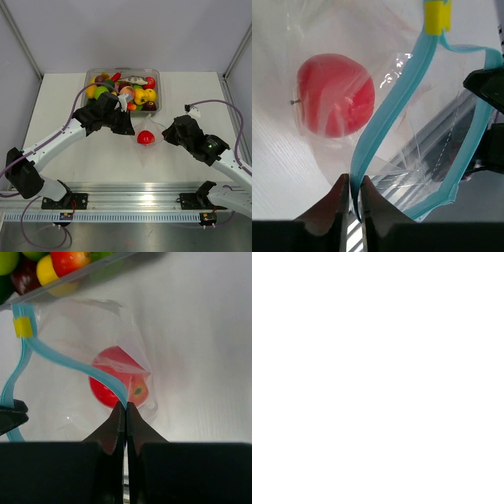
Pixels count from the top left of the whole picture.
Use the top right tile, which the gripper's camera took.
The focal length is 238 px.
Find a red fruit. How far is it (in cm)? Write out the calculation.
Pixel: (335, 94)
Edge pixels: (298, 95), (374, 95)
Apparent size = 374 - 298 = 76 px
Real size ~ 7.3 cm
Depth = focal length * real size / apparent size = 238 * 7.3 / 76 = 22.9 cm
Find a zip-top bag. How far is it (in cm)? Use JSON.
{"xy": [315, 36], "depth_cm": 31.6}
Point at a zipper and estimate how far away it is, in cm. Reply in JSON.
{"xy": [388, 115], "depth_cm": 12.7}
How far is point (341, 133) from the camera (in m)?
0.23
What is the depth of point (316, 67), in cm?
21.2
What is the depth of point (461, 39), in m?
0.47
